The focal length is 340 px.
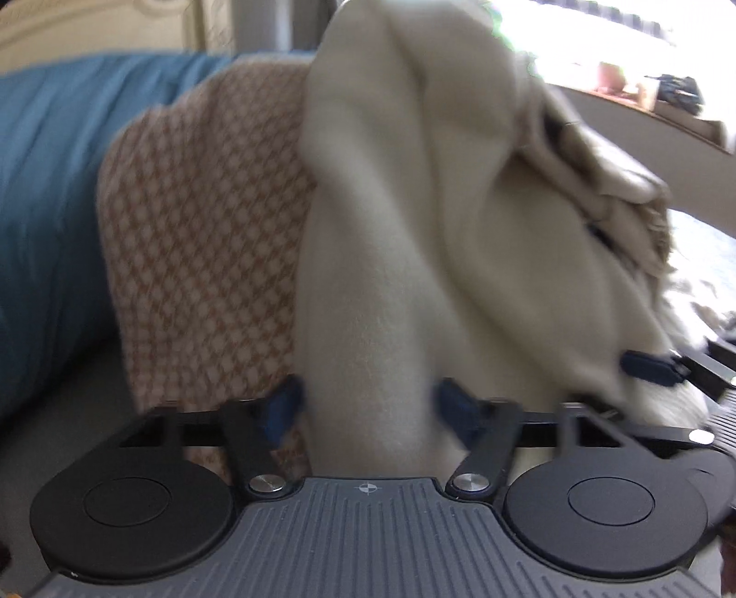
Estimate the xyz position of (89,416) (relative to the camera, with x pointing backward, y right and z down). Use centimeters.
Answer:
(-18.8, -21.5, 8.7)

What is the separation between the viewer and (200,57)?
327 mm

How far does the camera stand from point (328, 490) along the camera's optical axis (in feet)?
0.205

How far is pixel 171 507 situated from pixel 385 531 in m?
0.041

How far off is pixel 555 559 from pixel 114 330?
33.8 centimetres

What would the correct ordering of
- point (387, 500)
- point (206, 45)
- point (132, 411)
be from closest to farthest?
point (387, 500) < point (132, 411) < point (206, 45)

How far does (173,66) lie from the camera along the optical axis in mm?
293

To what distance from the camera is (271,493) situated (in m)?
0.061

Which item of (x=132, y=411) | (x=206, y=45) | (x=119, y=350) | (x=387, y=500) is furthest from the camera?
(x=206, y=45)

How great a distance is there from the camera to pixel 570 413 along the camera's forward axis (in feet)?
0.289

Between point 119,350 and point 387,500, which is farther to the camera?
point 119,350

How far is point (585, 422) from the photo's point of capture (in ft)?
0.274

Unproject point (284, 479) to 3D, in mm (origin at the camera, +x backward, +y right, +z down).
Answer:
(-66, -18, 38)

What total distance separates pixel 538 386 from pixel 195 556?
0.185 m

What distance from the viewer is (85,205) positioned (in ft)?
0.627

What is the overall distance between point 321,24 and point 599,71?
1.214 metres

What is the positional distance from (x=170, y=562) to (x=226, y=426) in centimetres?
5.0

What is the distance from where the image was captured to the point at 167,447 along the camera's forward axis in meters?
0.069

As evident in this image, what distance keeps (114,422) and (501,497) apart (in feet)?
0.823

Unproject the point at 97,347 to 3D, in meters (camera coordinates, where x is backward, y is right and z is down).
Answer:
(-0.237, -0.246, 0.039)

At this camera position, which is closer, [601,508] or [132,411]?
[601,508]

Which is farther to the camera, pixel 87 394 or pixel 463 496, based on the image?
pixel 87 394

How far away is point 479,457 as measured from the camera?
73mm
